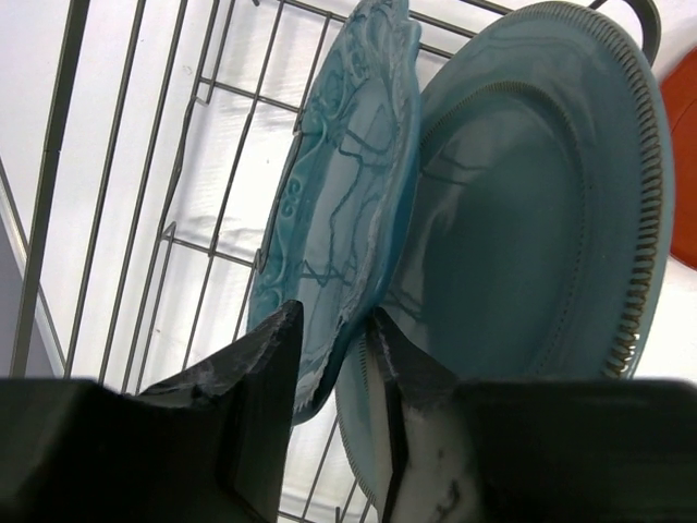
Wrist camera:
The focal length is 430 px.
Does the teal scalloped plate seen at (339, 185) or the larger grey-teal plate seen at (523, 218) sit farther from the camera? Reply in plain English.

Seen from the camera, of the teal scalloped plate seen at (339, 185) and the larger grey-teal plate seen at (523, 218) the further one is the teal scalloped plate.

depth check: the surface at (236, 168) vs the surface at (587, 333), which is farther
Reply in plain English.

Out of the surface at (236, 168) and the surface at (587, 333), the one further from the camera is the surface at (236, 168).

What depth does the camera see the surface at (192, 421) at? Answer in millimetres. Roughly is fine. Reply in plain English.

Seen from the camera, the surface at (192, 421) lies at a depth of 49 mm.

Tell me the depth offset from the surface at (555, 113) to the surface at (459, 161). Answer in millimetres. Roughly is fine. Reply in plain English.

Behind the surface at (555, 113), at a greater camera distance, sits the surface at (459, 161), by 43 mm.

Along the viewing direction, how far away is the surface at (498, 270)? Answer in millimetres. Roughly is fine. Reply in plain English.

The surface at (498, 270) sits 154 mm from the camera.

Depth of the surface at (245, 236) from the viewer? Answer in millimetres. Roughly is fine. Reply in plain English.

The estimated depth of the surface at (245, 236) from the camera is 317 mm.

Any idea how far the larger grey-teal plate seen at (523, 218) is from the surface at (236, 168)? Answer in millimetres. Roughly is fine. Reply in plain English.

The segment joining the larger grey-teal plate seen at (523, 218) and the surface at (236, 168) has a length of 221 mm.

